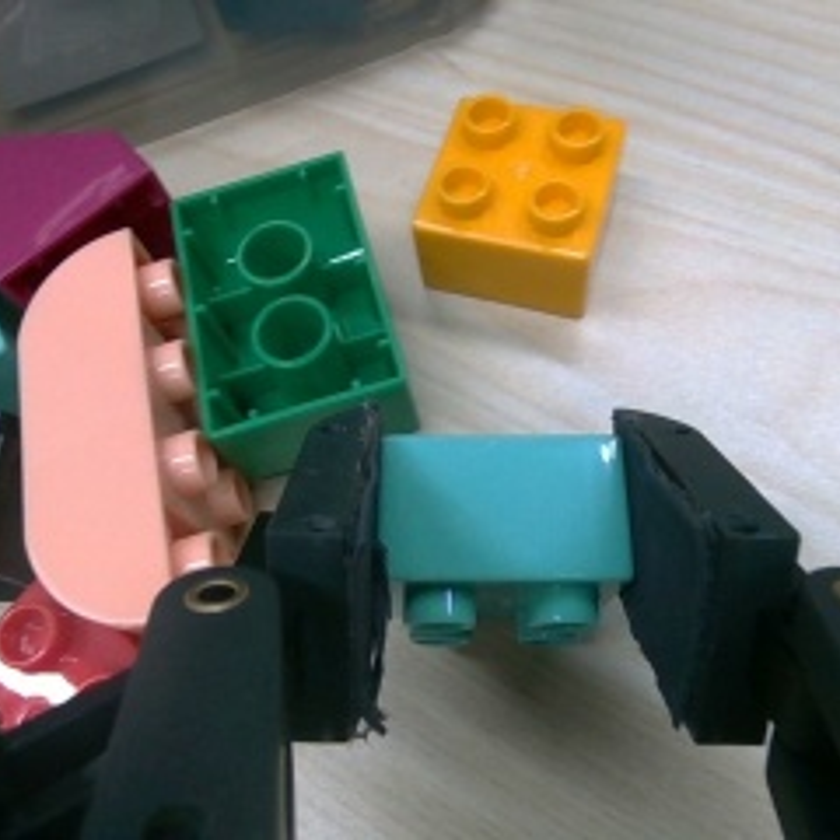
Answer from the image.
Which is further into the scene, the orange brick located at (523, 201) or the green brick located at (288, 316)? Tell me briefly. I'd go with the orange brick.
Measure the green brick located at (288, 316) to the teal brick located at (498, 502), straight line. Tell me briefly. About 4.2 cm apart.
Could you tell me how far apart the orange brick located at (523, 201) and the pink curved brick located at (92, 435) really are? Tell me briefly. Somewhere around 7.9 cm.
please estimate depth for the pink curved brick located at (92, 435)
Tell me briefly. It's 10.7 cm away.
